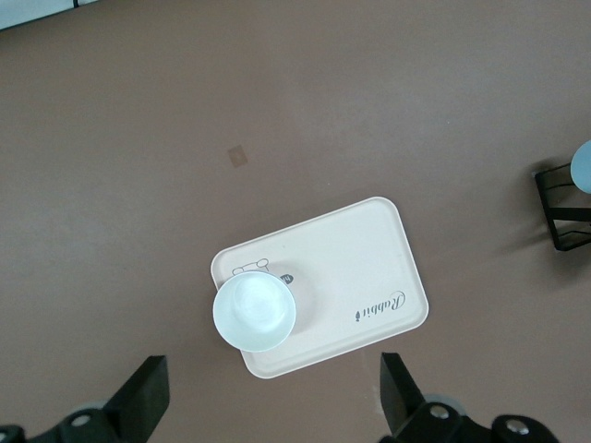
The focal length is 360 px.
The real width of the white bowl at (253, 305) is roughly 119 mm.
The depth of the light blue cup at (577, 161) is 479 mm.
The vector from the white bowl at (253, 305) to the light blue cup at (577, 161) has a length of 498 mm.
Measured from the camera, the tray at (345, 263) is 563 mm away.
